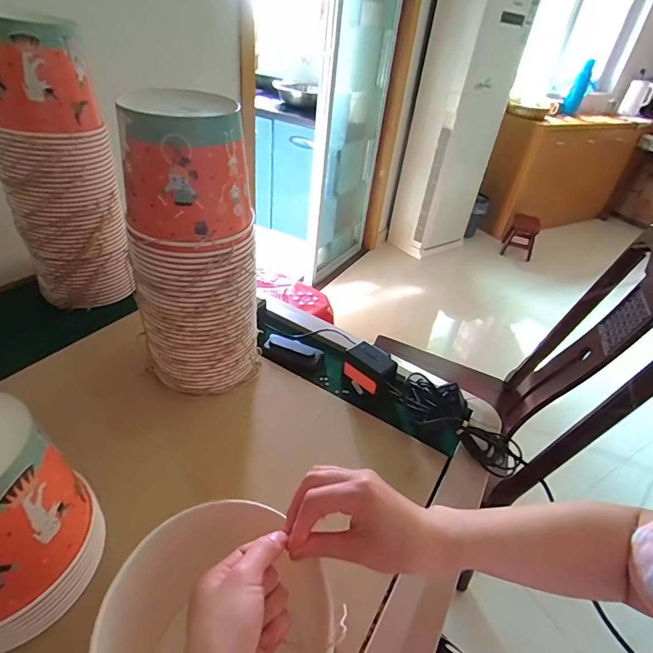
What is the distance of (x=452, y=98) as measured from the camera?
2.240 m

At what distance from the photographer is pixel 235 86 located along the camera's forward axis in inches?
50.25

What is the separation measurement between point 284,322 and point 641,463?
2.025 meters

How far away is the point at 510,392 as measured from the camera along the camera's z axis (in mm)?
1127

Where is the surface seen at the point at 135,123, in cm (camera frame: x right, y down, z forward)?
(-19.6, -20.8, 41.6)

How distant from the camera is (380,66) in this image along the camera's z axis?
2180 mm

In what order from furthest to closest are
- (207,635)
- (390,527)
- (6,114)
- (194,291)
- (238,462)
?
(238,462) → (6,114) → (194,291) → (390,527) → (207,635)

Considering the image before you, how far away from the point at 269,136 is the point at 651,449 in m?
2.525

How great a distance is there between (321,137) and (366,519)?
198.6cm

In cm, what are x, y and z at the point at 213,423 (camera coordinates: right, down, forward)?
(-23.3, 20.1, 83.8)

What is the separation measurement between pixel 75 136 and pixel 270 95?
2211 mm

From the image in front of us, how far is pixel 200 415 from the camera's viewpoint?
83.6 cm

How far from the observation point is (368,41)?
1929 millimetres

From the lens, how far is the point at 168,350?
57.2cm

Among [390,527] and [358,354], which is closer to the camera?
[390,527]

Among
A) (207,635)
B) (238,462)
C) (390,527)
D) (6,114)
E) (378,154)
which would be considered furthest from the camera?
(378,154)

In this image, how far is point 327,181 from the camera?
2.159 m

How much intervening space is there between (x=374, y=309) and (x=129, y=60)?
1.745 metres

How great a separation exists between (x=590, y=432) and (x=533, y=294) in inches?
83.51

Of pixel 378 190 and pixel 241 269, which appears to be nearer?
pixel 241 269

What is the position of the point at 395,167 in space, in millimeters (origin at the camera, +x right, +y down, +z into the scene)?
(456, -1050, 2691)

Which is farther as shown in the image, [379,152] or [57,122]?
[379,152]

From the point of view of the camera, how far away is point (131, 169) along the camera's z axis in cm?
44.3
